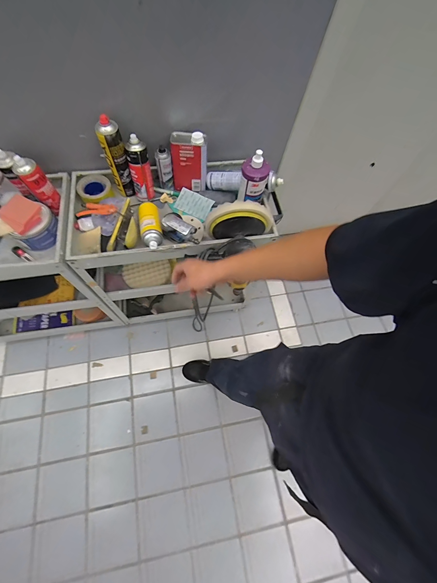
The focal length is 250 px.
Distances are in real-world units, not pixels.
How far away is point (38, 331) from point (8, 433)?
18.71 inches

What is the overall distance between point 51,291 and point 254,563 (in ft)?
4.596

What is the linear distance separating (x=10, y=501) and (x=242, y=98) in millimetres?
1832

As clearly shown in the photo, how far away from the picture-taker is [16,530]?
103.9 centimetres

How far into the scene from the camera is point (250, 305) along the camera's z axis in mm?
1429

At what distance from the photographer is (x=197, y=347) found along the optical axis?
136.5 centimetres

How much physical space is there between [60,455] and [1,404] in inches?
15.73

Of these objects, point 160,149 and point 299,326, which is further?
point 299,326

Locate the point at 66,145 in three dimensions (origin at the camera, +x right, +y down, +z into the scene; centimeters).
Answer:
(-49.4, -47.6, 82.0)

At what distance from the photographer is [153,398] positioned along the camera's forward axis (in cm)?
126.2

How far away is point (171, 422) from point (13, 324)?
93.3 cm

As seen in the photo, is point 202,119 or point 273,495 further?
point 273,495

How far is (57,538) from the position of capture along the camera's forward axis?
1.030m

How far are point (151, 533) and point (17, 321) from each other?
1143 mm

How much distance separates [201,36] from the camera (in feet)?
2.178

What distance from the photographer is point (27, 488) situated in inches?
43.33

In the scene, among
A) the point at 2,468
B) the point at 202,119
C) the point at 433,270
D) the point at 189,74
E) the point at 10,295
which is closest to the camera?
the point at 433,270

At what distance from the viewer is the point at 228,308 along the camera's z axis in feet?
4.652

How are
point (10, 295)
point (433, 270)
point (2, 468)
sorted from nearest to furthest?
point (433, 270)
point (10, 295)
point (2, 468)

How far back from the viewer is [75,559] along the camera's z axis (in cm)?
99.9

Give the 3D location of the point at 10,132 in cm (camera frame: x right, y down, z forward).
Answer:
(-62.7, -48.0, 75.9)

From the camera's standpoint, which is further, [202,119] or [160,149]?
[202,119]

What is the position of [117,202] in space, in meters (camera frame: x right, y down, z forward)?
(-0.348, -0.306, 0.867)
